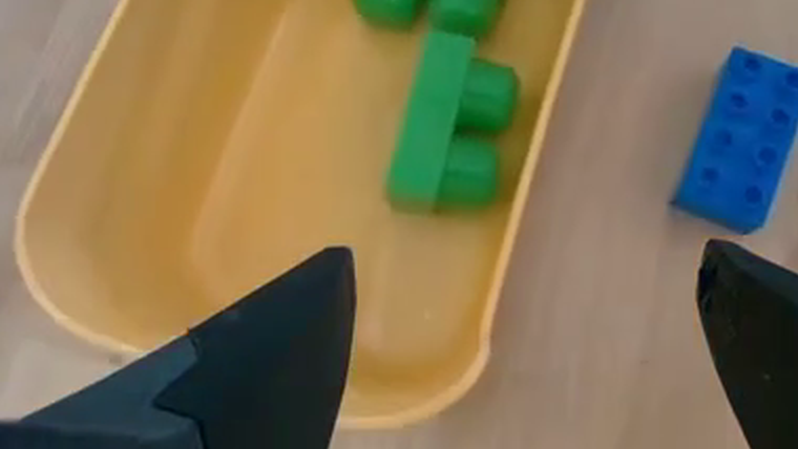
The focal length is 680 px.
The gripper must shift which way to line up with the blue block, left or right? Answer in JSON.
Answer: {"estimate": "right"}
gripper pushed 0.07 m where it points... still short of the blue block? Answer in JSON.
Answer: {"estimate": true}
